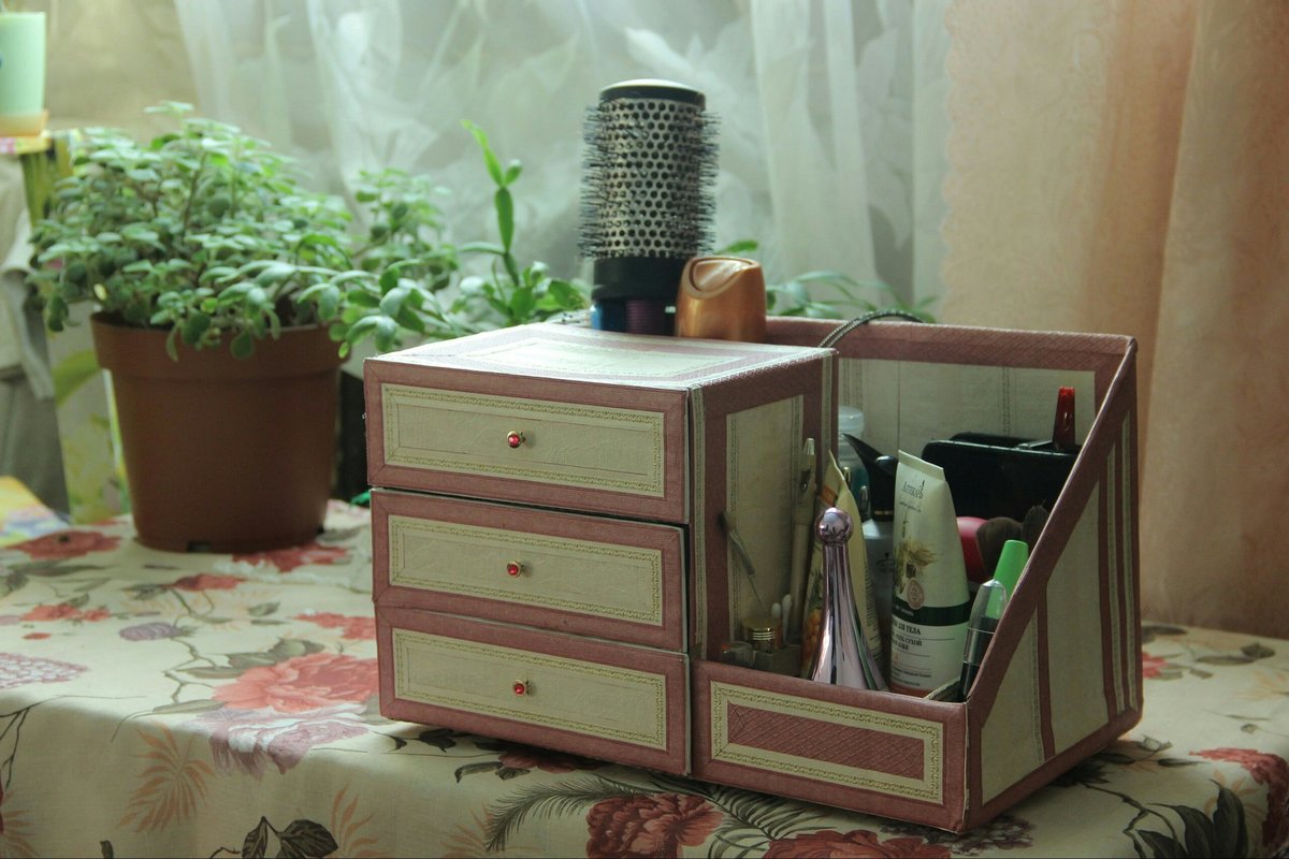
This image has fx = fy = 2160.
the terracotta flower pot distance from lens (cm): 118.9
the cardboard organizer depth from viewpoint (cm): 84.6
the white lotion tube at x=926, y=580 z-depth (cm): 85.7
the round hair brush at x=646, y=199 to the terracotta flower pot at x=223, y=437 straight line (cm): 34.2
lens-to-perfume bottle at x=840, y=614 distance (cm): 85.1
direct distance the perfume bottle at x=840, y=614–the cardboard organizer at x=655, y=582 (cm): 7.4
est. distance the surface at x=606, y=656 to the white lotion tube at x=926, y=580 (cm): 13.1
